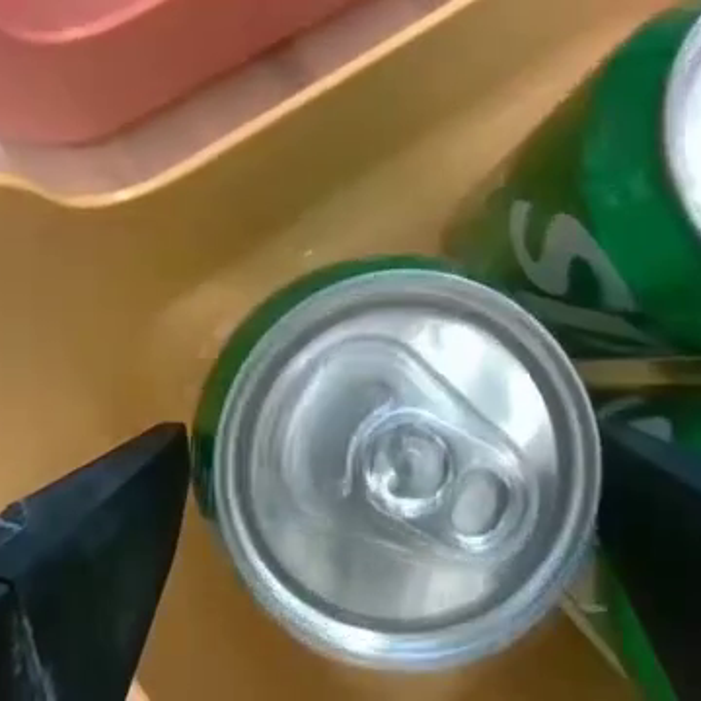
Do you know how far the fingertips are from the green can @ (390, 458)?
26 millimetres
